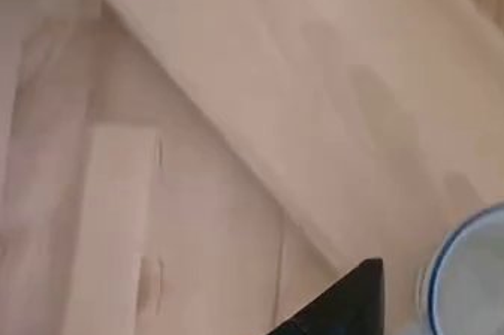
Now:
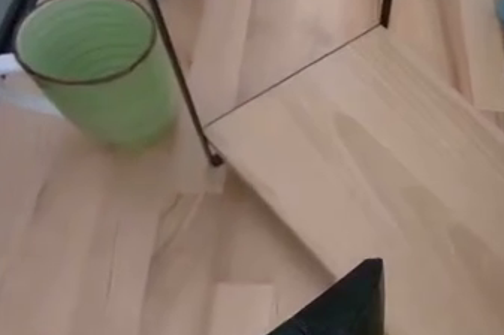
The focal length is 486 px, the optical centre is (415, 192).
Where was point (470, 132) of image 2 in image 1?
out of view
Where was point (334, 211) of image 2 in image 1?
[215, 47]
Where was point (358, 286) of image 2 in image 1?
on the gripper
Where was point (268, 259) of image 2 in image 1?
[152, 100]
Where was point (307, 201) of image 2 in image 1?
[183, 33]
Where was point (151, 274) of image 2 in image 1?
[17, 110]
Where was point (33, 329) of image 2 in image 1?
out of view
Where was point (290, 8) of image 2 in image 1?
out of view
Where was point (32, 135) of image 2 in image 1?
out of view
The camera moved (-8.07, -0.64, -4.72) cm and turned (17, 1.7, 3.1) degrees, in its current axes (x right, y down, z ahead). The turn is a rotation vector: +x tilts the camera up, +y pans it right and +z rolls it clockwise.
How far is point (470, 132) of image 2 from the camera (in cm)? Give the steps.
In image 1: out of view, so can't triangulate
Depth ≈ 42.6 cm
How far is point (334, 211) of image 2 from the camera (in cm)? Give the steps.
In image 1: (215, 47)
Lens distortion: small
Without the rotation = (215, 47) rotated by (-17, -1.7, -3.1) degrees = (203, 205)
Shift in x = 203 − 334 = -131 px
Pixels from centre = 203 − 415 = -212 px
Depth = (focal length × move right − pixels from centre × move ahead) / shift = (486 × (-8.07) − (-212) × (-4.72)) / (-131) = (-3922.02 − 1000.64) / (-131) = -4922.66 / (-131) = 37.6 cm
